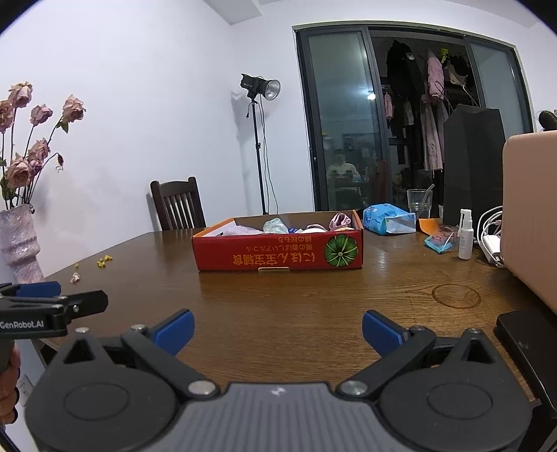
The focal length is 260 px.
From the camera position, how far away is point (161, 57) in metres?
1.02

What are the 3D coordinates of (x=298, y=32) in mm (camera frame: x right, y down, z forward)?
(176, -1983, 1706)

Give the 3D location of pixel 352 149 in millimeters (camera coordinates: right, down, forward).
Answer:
(624, -875, 2044)

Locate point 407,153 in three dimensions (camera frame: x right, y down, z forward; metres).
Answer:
(1.783, -1.367, 3.108)

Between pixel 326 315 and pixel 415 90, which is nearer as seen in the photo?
pixel 326 315

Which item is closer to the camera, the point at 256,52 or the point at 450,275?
the point at 450,275

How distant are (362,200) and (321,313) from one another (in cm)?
206.6

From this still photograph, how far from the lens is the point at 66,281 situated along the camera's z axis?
525 millimetres

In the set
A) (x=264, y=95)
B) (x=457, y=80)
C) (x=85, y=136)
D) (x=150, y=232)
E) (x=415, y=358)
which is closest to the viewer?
(x=415, y=358)

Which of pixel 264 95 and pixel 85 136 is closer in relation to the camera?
pixel 85 136

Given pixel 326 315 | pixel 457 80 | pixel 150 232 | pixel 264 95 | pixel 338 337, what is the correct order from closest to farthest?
pixel 338 337 → pixel 326 315 → pixel 150 232 → pixel 264 95 → pixel 457 80

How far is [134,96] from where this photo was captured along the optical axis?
917mm

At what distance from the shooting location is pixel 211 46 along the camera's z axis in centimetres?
149.1

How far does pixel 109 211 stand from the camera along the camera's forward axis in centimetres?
87.2

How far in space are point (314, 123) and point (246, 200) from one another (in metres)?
0.89

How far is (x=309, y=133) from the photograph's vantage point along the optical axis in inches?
78.28

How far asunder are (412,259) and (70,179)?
1.05 metres

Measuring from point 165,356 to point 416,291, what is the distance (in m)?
0.35

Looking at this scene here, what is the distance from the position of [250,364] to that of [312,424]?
0.21 metres

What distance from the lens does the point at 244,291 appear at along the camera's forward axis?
1.298 feet

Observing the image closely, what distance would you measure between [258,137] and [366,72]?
3.698 ft

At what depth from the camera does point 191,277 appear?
0.48 m

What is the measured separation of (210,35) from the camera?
145.6 cm
